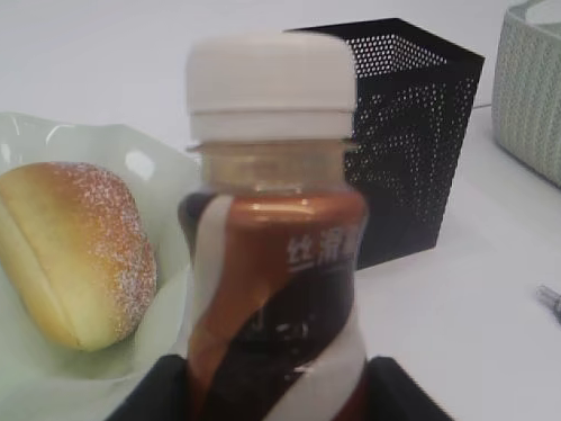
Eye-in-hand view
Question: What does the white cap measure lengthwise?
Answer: 0.029 metres.

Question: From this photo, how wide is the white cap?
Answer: 0.016 metres.

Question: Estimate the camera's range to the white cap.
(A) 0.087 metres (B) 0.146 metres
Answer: (A) 0.087 metres

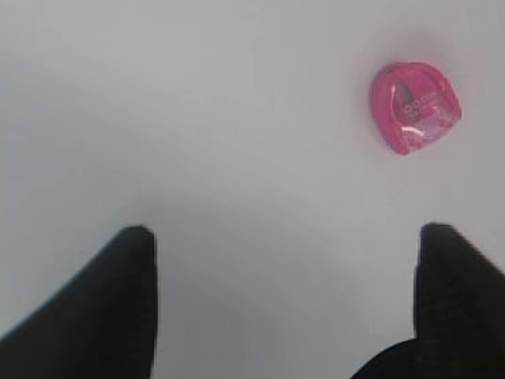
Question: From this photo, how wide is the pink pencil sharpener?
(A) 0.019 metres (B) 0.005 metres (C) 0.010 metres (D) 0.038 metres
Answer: (D) 0.038 metres

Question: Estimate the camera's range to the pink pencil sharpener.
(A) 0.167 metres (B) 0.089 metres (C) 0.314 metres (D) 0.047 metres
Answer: (C) 0.314 metres

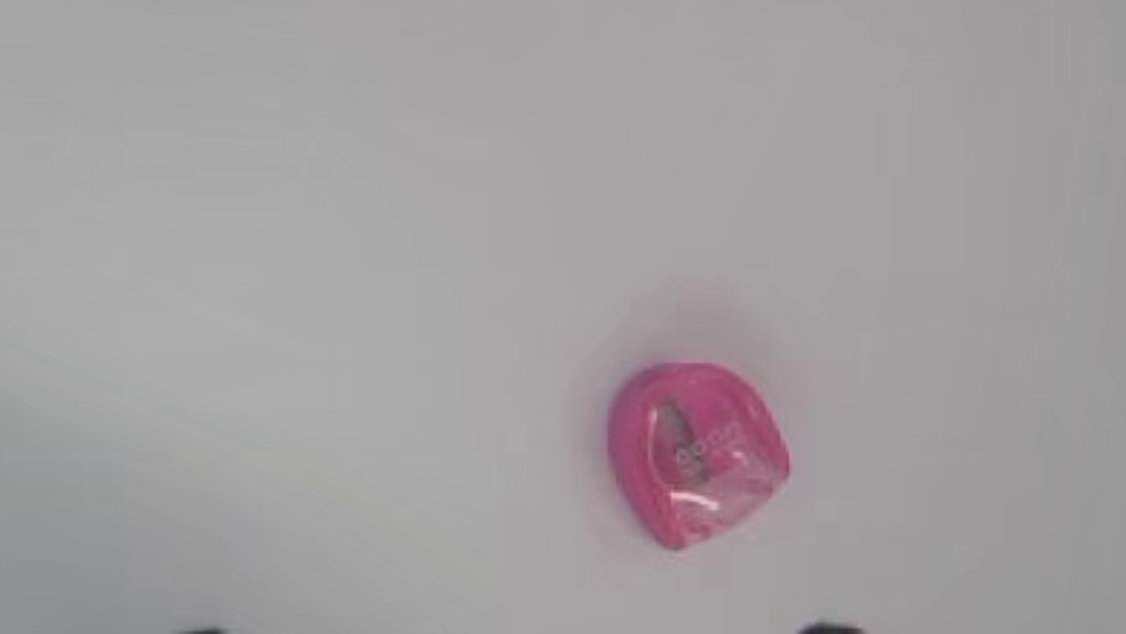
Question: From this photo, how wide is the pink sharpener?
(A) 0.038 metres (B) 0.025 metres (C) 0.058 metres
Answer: (A) 0.038 metres

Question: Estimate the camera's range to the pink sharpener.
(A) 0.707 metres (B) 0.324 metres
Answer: (B) 0.324 metres

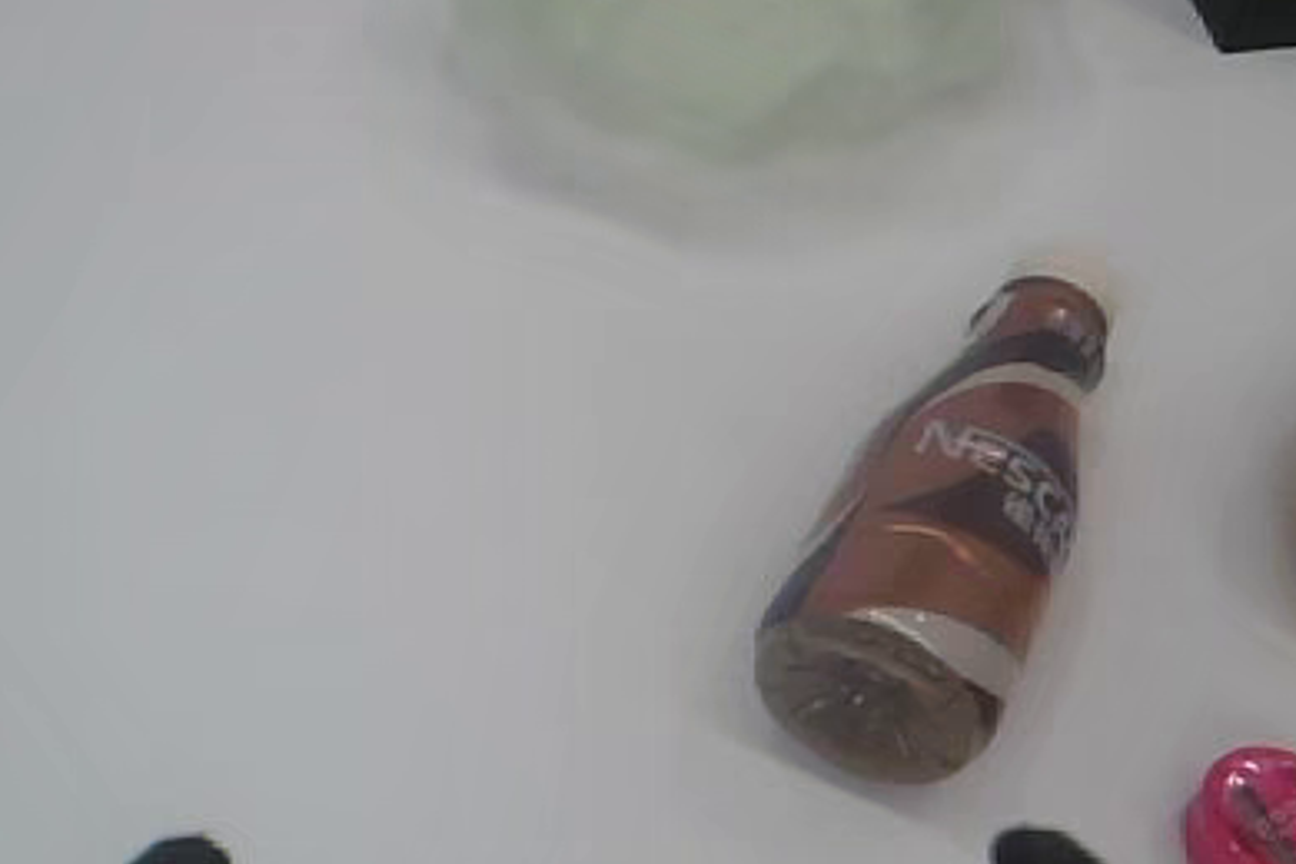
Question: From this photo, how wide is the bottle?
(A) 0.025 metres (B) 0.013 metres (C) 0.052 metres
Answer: (C) 0.052 metres

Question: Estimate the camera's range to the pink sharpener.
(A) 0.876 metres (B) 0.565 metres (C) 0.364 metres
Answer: (C) 0.364 metres

